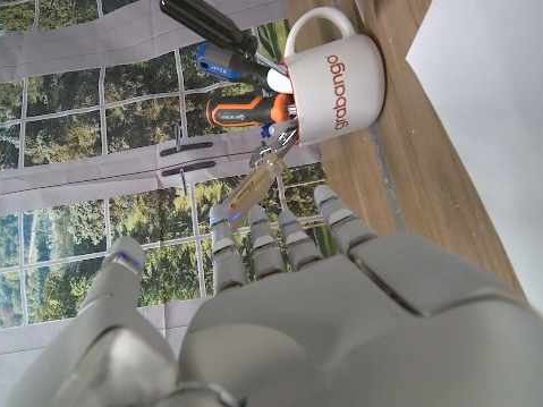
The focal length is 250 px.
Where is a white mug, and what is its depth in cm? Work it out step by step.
Location: (336, 71)
Endpoints: (290, 80), (380, 62)
Apparent size = √((380 − 290)² + (80 − 62)²) = 92 px
Actual size ≈ 8.6 cm
Depth = focal length × actual size ÷ apparent size = 250 × 8.6 ÷ 92 = 23.4 cm
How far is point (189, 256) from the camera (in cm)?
54.9
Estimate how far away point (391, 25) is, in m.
0.221
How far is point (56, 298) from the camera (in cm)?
55.2
